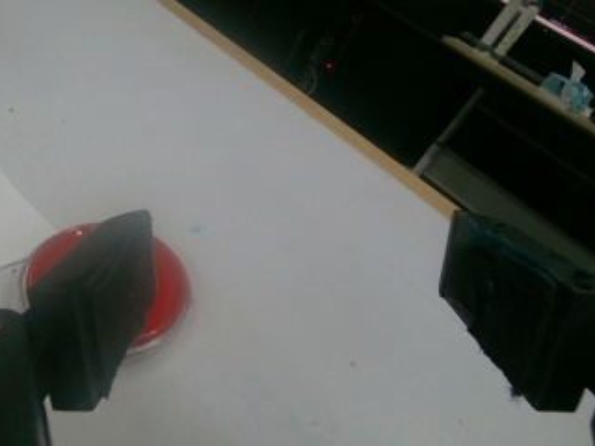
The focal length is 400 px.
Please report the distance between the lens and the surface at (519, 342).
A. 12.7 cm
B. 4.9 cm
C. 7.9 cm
C
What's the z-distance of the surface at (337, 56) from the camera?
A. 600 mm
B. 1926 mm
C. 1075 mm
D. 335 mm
B
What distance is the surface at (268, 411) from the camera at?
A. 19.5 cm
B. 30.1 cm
A
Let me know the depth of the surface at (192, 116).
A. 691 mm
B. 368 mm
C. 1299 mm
B
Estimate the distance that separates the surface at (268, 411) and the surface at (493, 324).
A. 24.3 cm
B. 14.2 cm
B
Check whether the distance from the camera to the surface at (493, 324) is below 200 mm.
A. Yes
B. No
A
